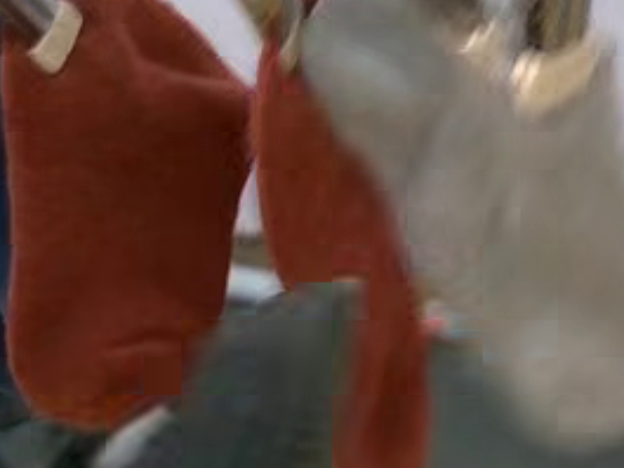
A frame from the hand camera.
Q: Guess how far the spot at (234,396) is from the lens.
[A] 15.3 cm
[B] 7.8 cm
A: B
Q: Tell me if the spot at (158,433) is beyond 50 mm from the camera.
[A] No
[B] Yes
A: B
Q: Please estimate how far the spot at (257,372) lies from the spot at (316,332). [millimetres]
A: 9 mm.
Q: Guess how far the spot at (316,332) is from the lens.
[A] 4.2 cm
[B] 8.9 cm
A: B
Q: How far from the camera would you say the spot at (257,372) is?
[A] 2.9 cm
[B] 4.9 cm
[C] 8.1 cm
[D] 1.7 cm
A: C
